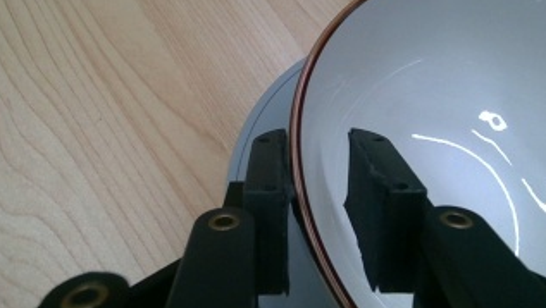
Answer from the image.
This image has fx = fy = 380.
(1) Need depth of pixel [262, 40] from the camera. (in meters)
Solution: 0.172 meters
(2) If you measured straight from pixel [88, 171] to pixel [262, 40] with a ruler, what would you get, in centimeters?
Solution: 9.2 centimeters
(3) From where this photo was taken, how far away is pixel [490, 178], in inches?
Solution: 5.5 inches
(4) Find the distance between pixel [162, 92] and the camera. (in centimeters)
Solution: 16.1 centimeters
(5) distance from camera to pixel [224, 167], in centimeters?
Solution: 15.0 centimeters
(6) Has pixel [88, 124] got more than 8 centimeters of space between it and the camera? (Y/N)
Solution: Y
